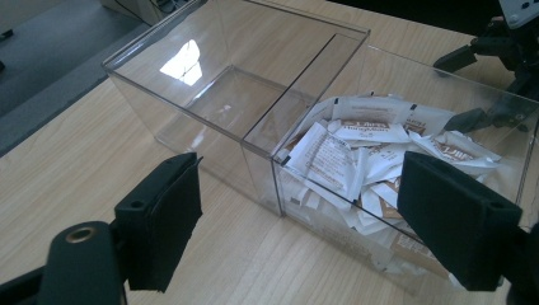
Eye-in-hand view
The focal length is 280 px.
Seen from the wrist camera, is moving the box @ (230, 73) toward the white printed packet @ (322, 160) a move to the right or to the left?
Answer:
Right
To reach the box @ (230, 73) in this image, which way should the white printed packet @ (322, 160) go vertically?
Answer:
Up
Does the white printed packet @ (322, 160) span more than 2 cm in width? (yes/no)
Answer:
Yes
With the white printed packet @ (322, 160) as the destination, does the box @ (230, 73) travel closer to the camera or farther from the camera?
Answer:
Closer
